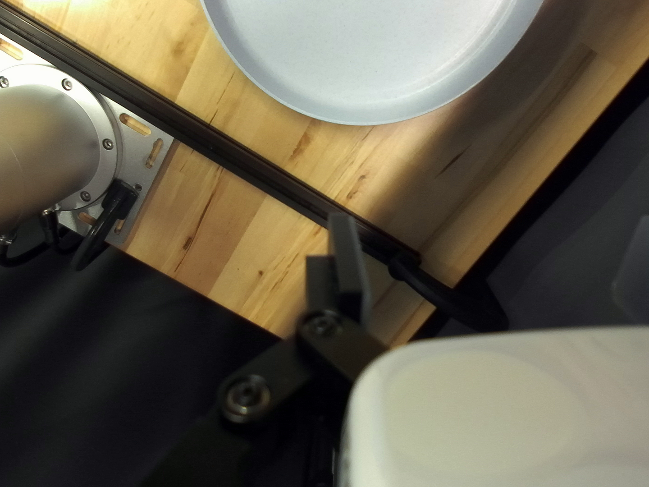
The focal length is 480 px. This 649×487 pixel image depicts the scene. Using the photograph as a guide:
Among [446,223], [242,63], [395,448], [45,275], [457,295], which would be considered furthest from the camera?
[45,275]

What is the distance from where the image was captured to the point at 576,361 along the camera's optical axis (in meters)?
0.075

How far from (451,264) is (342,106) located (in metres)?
0.172

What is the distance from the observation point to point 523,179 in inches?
16.01

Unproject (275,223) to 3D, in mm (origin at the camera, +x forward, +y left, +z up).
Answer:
(432, 45, 18)

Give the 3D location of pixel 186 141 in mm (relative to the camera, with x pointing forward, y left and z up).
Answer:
(384, 113, 83)

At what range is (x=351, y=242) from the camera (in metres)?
0.127

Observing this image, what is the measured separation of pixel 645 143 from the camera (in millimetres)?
378

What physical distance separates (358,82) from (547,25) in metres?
0.142

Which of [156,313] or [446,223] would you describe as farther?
[156,313]

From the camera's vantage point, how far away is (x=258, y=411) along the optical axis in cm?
8.9

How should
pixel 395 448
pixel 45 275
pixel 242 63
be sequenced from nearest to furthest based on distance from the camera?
pixel 395 448 < pixel 242 63 < pixel 45 275

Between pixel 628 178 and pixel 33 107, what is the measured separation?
44.9 cm

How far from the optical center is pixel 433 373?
0.074 meters

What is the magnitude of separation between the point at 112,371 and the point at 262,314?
14.7cm

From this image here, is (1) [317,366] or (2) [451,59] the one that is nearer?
(1) [317,366]

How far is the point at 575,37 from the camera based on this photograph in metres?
0.363

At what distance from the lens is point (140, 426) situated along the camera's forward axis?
400mm

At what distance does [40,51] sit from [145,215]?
157 millimetres

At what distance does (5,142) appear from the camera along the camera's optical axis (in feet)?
0.951

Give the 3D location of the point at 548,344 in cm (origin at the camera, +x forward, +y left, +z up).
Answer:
(7.9, -3.5, -1.6)

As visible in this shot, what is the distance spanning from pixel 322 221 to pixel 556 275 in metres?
0.198
